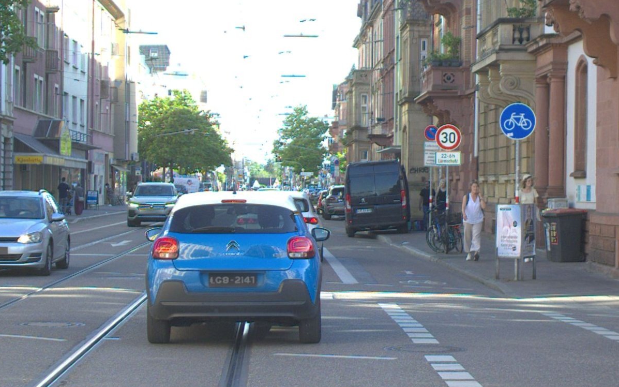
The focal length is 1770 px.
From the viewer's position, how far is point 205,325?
17024mm

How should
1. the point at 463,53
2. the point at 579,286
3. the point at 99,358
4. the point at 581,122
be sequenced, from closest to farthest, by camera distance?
the point at 99,358
the point at 579,286
the point at 581,122
the point at 463,53

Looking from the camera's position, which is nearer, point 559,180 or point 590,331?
point 590,331

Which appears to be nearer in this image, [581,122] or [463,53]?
[581,122]

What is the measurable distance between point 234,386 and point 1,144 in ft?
191

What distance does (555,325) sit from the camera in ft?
66.2

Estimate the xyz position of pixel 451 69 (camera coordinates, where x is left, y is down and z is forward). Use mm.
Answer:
(-4687, -4079, 58759)

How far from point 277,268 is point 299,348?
0.87 m

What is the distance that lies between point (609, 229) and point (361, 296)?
852cm

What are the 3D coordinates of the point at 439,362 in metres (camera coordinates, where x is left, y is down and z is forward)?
(-1.13, 1.46, 15.34)

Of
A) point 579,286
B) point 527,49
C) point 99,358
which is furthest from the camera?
point 527,49

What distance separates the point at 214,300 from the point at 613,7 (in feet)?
45.2

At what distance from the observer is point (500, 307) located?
23.5 meters

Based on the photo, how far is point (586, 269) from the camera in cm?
3201

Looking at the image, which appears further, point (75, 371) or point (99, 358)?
point (99, 358)

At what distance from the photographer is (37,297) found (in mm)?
23941

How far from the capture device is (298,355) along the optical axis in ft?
52.7

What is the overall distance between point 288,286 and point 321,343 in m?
0.72

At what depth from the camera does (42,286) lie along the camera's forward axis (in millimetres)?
26360

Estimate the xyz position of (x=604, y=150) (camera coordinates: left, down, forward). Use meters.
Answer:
(-5.99, -0.87, 36.18)

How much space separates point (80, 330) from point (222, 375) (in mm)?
4358

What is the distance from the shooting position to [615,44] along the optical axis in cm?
3056

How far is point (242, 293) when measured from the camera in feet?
53.4
